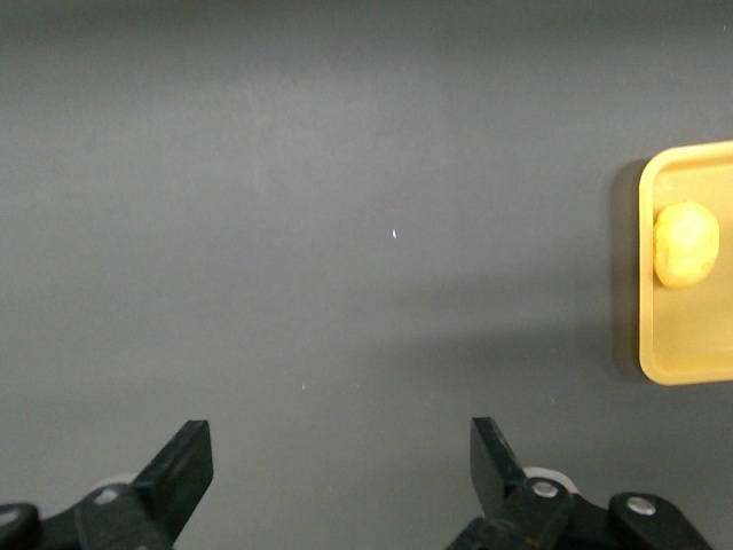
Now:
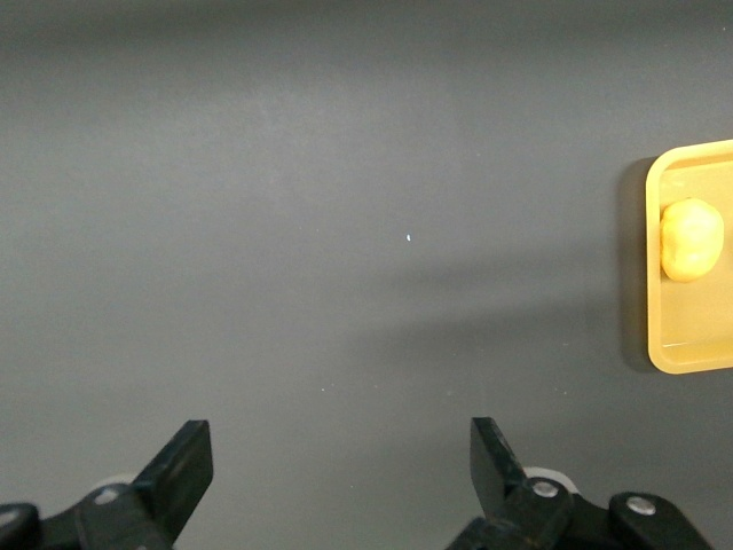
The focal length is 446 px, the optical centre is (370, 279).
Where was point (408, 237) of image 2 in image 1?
[394, 234]
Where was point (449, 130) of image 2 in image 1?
[438, 125]
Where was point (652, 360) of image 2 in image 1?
[643, 368]
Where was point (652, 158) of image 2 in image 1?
[646, 159]
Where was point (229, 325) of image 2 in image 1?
[210, 318]
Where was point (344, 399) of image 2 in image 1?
[325, 397]
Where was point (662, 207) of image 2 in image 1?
[656, 211]
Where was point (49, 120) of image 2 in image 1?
[37, 104]
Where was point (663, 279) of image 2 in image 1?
[656, 284]
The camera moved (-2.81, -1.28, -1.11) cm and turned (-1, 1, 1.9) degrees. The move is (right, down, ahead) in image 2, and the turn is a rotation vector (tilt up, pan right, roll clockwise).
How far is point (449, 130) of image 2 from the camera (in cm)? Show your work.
In image 1: (438, 125)
Lens distortion: small
Corrected for the turn = (438, 125) rotated by (1, -1, -1.9) degrees = (425, 115)
Disparity in x = 425 − 449 = -24 px
Pixels from centre = 425 − 370 = 55 px
Depth = (focal length × move right − pixels from centre × move ahead) ÷ disparity = (446 × (-2.81) − 55 × (-1.11)) ÷ (-24) = (-1253.26 − (-61.05)) ÷ (-24) = -1192.21 ÷ (-24) = 49.7 cm
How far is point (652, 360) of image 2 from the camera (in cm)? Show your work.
In image 1: (643, 368)
Lens distortion: small
Corrected for the turn = (643, 368) rotated by (1, -1, -1.9) degrees = (634, 350)
Disparity in x = 634 − 652 = -18 px
Pixels from centre = 634 − 370 = 264 px
Depth = (focal length × move right − pixels from centre × move ahead) ÷ disparity = (446 × (-2.81) − 264 × (-1.11)) ÷ (-18) = (-1253.26 − (-293.04)) ÷ (-18) = -960.22 ÷ (-18) = 53.3 cm
